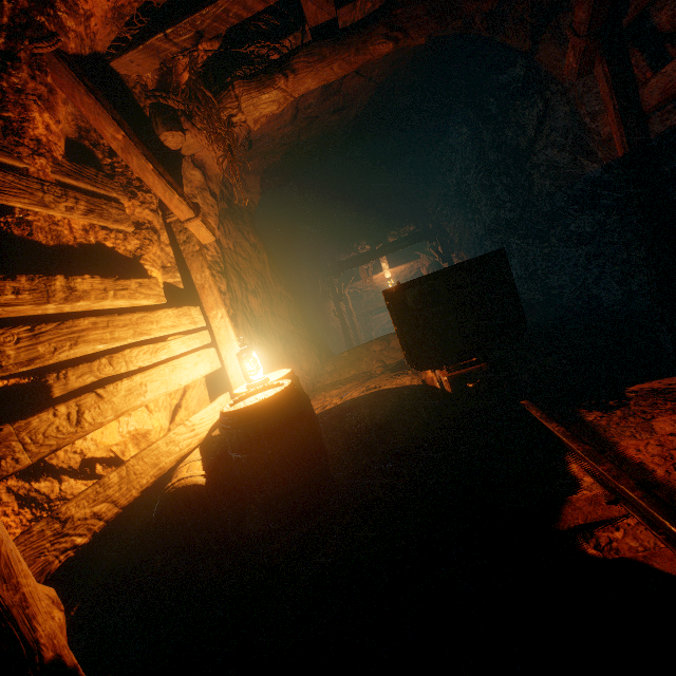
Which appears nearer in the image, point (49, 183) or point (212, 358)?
point (49, 183)

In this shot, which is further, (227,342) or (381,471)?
(227,342)

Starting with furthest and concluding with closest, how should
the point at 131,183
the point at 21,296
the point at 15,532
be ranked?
1. the point at 131,183
2. the point at 15,532
3. the point at 21,296

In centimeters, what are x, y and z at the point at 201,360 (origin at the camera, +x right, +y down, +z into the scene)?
(-141, 23, 348)

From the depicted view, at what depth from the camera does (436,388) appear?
129 inches

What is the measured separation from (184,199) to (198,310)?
44.7 inches

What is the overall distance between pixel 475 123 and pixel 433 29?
4781 millimetres

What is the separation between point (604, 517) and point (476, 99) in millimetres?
6566

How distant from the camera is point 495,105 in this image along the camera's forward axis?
5.63 metres

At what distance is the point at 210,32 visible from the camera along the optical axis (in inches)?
117

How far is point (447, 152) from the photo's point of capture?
28.4 ft

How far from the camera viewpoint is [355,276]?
1447 cm

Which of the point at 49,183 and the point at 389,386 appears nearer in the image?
the point at 49,183

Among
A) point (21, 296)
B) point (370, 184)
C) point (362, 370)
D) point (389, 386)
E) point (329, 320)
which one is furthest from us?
point (329, 320)

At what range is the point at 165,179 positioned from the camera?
314cm

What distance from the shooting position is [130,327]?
2.71 meters

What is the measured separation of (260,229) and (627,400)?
314 inches

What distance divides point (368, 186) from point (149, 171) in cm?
749

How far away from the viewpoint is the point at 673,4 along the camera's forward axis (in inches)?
101

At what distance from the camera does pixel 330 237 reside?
11.7 metres

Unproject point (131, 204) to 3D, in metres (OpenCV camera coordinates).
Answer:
(-1.96, -1.27, 3.21)

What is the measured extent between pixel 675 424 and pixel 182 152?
15.9 ft

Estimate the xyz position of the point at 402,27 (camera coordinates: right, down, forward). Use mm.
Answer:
(598, -2852, 3109)
